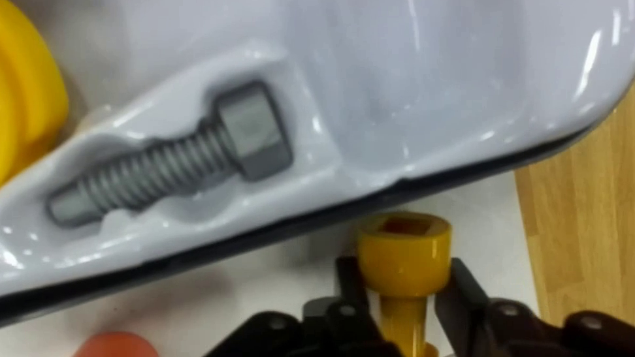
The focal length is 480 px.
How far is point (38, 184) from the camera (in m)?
0.10
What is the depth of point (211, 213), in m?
0.10
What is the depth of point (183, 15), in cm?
12.3
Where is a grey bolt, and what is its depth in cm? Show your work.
Location: (177, 158)
Opposite edges: (49, 215), (281, 120)
Apparent size = √((281 − 49)² + (215 − 120)²) = 251 px
Actual size ≈ 5.4 cm
Depth = focal length × actual size ÷ apparent size = 480 × 5.4 ÷ 251 = 10.3 cm
